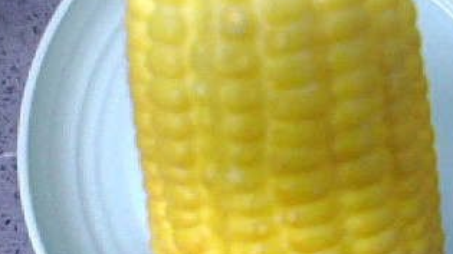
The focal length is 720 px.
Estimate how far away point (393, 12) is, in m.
0.094
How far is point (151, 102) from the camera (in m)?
0.096
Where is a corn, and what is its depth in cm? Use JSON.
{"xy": [286, 139], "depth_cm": 9.1}
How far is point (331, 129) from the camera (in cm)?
9.2
